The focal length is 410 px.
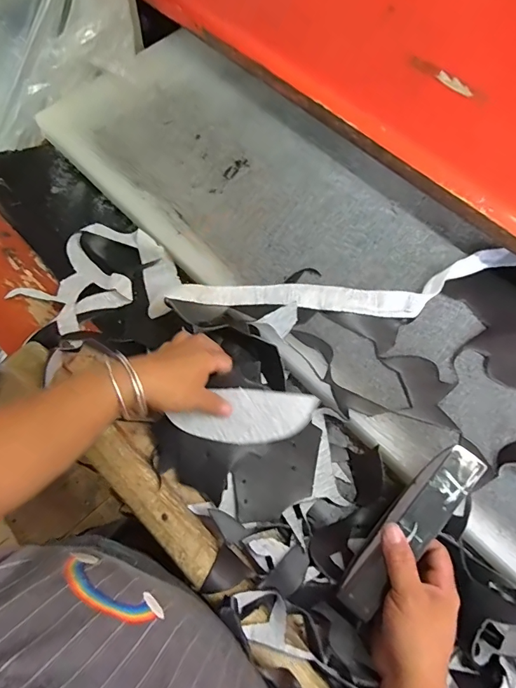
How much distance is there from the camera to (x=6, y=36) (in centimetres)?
63.0

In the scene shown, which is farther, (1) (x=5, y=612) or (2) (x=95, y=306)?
(2) (x=95, y=306)

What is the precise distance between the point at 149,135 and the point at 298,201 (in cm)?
24.4

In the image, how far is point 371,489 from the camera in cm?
47.0

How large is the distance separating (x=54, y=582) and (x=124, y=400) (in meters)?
0.18

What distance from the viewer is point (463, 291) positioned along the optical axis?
535 mm

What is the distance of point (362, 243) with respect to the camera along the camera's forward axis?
0.55 metres

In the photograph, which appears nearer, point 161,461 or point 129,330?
point 161,461

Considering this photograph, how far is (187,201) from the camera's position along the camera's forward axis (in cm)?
56.0

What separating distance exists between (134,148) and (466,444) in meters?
0.58

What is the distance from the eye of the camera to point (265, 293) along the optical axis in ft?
1.69

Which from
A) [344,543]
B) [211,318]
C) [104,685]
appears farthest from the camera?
[211,318]

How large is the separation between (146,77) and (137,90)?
1.14 inches

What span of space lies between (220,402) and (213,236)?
0.23 m

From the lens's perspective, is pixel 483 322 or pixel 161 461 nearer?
pixel 161 461

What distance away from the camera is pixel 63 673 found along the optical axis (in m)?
0.17

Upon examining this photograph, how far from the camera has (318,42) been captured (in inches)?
20.88

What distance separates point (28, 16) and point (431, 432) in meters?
0.82

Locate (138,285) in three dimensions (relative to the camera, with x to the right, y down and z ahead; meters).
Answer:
(-0.162, -0.079, 0.545)

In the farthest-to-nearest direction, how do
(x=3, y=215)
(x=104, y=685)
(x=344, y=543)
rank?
1. (x=3, y=215)
2. (x=344, y=543)
3. (x=104, y=685)

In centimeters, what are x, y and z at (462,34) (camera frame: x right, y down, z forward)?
(19.4, -29.6, 41.1)

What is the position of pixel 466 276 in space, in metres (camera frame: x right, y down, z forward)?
(0.258, -0.085, 0.539)

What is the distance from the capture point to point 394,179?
0.59 metres
